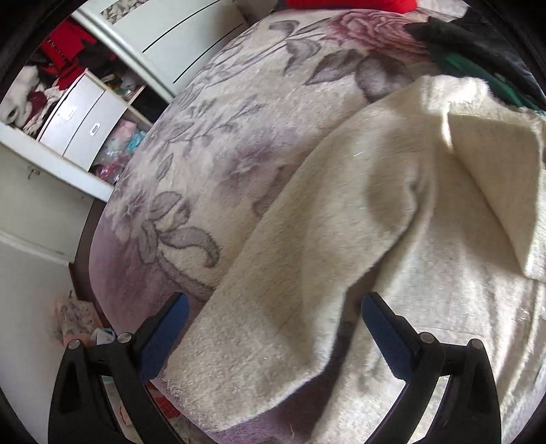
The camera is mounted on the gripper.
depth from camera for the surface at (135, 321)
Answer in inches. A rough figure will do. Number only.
11
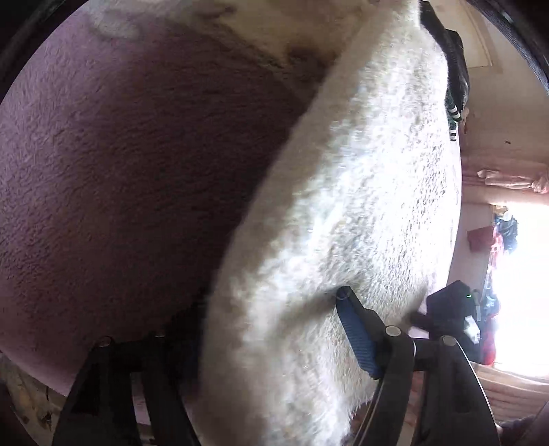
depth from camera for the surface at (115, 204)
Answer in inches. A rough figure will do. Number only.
4
